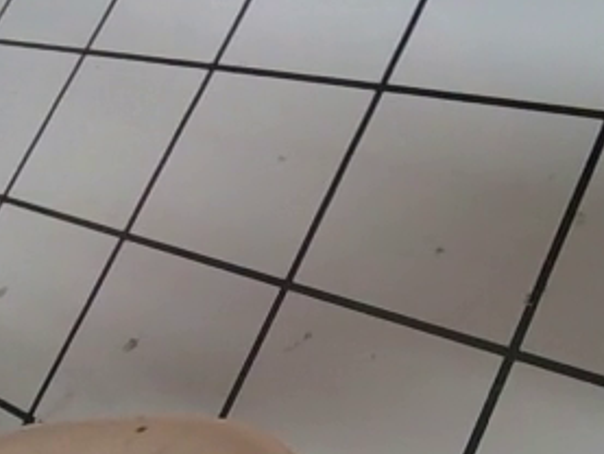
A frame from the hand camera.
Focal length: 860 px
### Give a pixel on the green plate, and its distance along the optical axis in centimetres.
Not in this picture

### From the camera, how far is point 264,153? Use centimetres.
About 40.8 cm

### How far from point 561,169 is point 419,25? Use centimetres.
About 10.4 cm

### distance from camera to the white tiled floor at 428,208? Use centimetres.
About 35.6 cm

